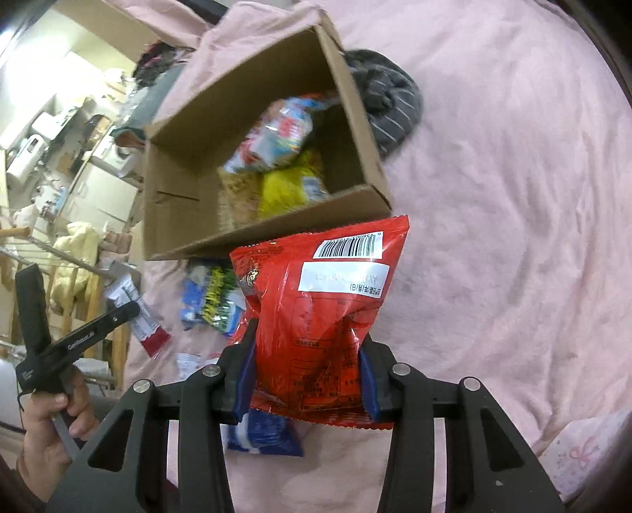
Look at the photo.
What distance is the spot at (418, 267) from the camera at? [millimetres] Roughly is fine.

182 mm

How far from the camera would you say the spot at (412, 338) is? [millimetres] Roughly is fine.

165 mm

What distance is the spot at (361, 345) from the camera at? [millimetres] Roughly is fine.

90 mm

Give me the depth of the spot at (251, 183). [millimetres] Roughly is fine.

271 mm

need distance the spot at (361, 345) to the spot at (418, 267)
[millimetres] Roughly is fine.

118 mm

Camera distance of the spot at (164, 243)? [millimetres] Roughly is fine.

283 mm

